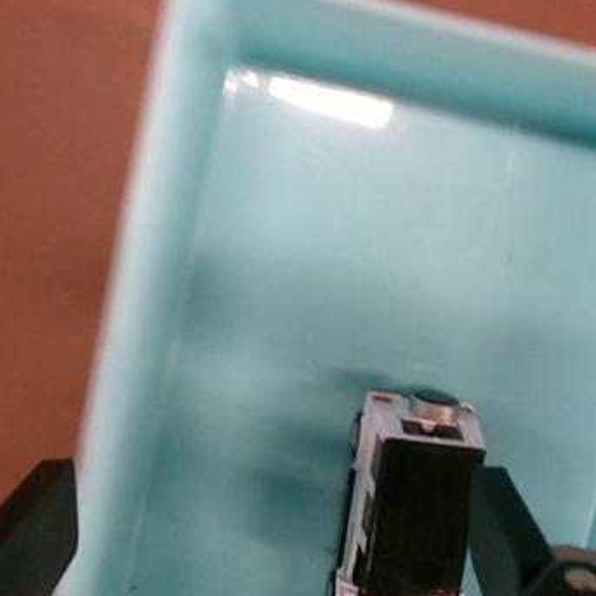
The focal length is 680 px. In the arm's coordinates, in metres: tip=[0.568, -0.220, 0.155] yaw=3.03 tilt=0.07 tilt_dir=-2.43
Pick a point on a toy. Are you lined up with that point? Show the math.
Toy: at (417, 447)
Spot straight below the gripper: (281, 344)
Offset right in the picture: about 0.054 m
Offset up in the picture: about -0.032 m
Picture right, in the arm's axes = (cos(yaw), sin(yaw)) = (cos(3.03), sin(3.03)) = (-0.994, 0.111)
Picture up, in the arm's axes = (-sin(yaw), cos(yaw)) = (-0.111, -0.994)
Move = offset right * picture right + offset up * picture up = 0.054 * (-0.994, 0.111) + (-0.032) * (-0.111, -0.994) = (-0.050, 0.038) m
Target = tip + move = (0.568, -0.220) + (-0.050, 0.038) = (0.518, -0.182) m
Length of the move = sqrt((-0.050)^2 + 0.038^2) = 0.063 m
Lined up (within 0.02 m)? 0.063 >= 0.02, so no
